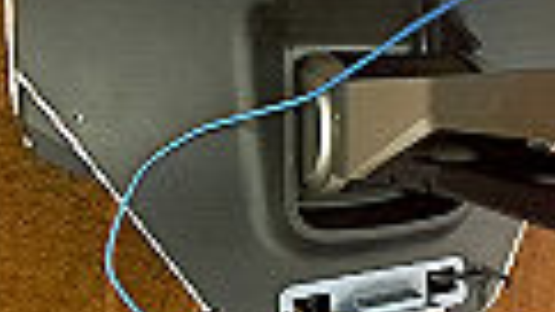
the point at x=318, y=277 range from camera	40.8 cm
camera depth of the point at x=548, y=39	50.0 cm
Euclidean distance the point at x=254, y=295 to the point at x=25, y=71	27.5 cm
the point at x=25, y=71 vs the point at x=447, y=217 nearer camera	the point at x=25, y=71
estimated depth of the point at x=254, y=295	39.0 cm
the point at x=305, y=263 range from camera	40.1 cm
